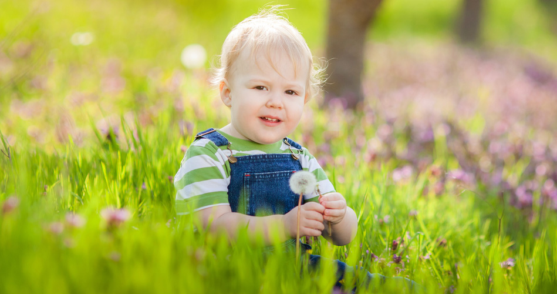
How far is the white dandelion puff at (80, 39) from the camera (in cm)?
558.4
